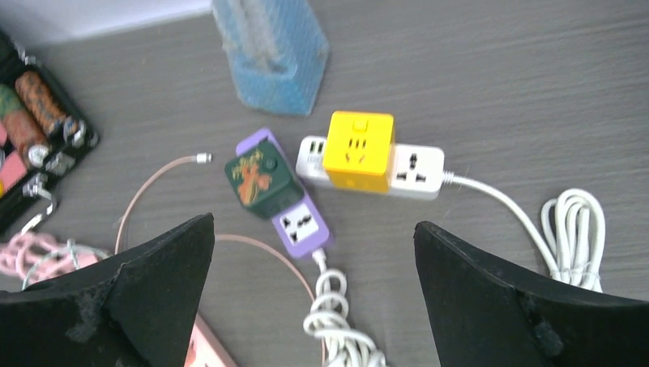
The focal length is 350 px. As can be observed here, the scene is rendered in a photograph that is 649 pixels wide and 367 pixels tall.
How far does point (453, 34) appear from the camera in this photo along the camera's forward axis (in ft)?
1.473

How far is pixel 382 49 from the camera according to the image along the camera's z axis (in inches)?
18.21

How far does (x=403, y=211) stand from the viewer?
38.8cm

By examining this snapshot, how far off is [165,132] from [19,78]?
266 millimetres

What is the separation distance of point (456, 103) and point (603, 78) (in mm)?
157

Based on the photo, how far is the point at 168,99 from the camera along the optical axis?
0.510 m

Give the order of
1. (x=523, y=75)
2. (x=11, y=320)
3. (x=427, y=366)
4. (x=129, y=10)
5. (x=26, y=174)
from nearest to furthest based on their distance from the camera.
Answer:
(x=11, y=320) → (x=427, y=366) → (x=523, y=75) → (x=26, y=174) → (x=129, y=10)

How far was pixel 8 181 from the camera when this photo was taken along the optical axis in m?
0.492

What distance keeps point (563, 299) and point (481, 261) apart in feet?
0.102

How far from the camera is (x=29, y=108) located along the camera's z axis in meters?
0.513

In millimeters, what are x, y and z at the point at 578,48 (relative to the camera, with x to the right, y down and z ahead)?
(295, -157, 409)

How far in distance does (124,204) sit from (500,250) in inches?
18.26

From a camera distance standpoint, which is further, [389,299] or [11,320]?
[389,299]

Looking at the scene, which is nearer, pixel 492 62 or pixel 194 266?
pixel 194 266

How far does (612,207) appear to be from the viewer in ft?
1.140

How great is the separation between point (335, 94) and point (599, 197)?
0.310 meters

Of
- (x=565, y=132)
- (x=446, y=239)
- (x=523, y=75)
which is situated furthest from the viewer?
(x=523, y=75)

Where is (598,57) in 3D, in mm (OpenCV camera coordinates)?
(311, -143, 401)

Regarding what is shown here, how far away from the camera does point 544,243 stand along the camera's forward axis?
339 mm

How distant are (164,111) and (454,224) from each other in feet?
1.380

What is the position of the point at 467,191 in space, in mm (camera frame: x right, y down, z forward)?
(155, 9, 381)

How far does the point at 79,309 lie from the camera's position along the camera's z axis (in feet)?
0.220

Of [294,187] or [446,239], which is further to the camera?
[294,187]
